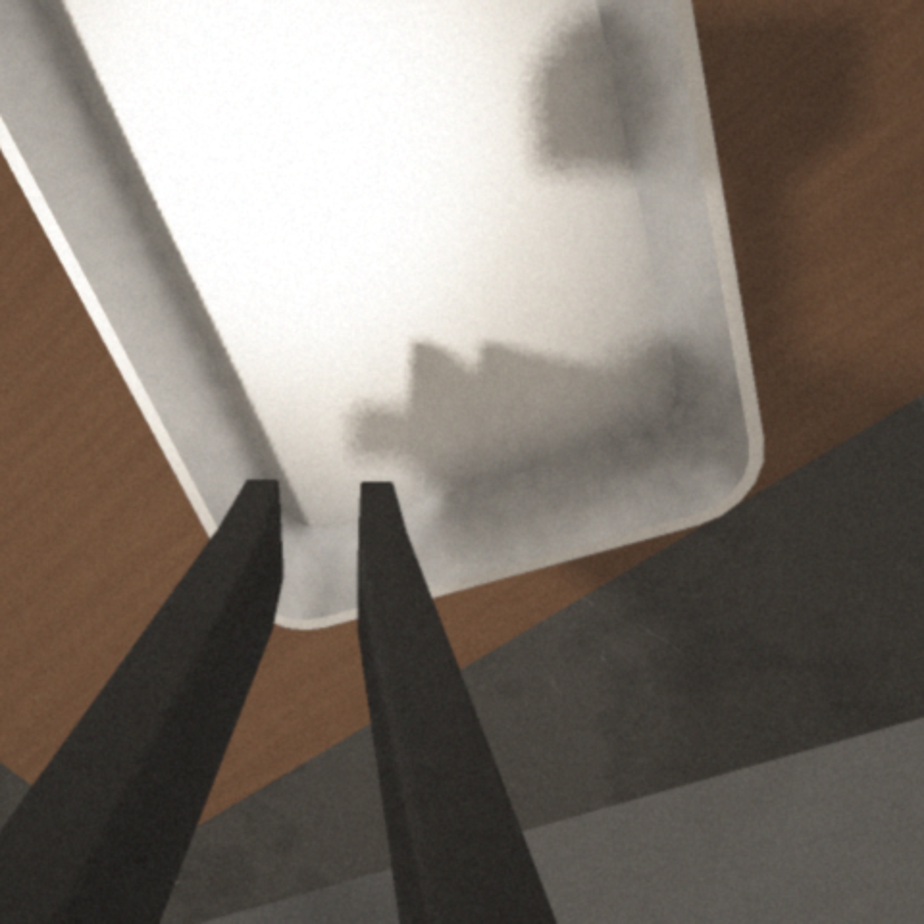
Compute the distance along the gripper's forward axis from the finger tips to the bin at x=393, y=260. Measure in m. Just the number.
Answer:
0.132
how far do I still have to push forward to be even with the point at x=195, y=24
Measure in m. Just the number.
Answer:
0.138
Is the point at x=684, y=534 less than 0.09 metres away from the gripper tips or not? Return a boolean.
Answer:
false
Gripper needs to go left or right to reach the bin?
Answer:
right
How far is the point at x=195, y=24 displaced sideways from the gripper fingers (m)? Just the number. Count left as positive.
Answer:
+0.046
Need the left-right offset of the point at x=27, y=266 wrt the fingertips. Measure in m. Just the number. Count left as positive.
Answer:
+0.116
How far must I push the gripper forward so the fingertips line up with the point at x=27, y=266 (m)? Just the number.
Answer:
0.140
